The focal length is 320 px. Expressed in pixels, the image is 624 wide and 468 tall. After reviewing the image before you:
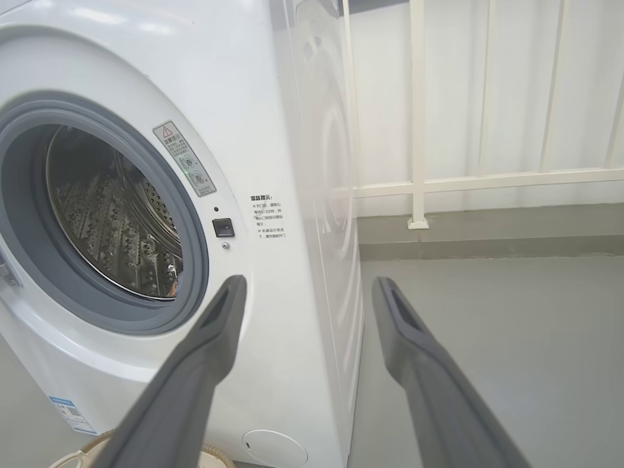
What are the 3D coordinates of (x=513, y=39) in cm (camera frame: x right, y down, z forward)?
(59.7, -57.9, 99.0)

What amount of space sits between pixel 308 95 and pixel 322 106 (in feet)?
0.21

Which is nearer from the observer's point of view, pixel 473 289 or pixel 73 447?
pixel 73 447

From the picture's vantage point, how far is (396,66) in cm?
108.1

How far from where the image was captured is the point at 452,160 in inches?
45.71

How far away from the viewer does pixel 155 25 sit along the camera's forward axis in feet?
0.89

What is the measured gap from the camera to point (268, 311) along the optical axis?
0.37m

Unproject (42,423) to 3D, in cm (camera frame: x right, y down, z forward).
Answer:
(-64.4, 45.1, 67.5)

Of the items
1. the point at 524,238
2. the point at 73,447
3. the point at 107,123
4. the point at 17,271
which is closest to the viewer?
the point at 107,123

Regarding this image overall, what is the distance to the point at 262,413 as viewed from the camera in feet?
1.48

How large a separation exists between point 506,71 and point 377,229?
0.64 meters

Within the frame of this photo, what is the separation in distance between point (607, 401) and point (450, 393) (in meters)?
0.76

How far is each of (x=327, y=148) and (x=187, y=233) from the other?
0.691 feet

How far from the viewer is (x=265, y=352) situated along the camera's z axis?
39.6 cm

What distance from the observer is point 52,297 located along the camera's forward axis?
47.1cm

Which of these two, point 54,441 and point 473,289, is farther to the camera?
point 473,289

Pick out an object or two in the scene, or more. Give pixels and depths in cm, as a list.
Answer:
- darker grey kerb (534,236): 102.5 cm
- white wall (502,85): 104.2 cm
- white railing (417,130): 111.8 cm

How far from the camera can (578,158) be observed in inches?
42.06
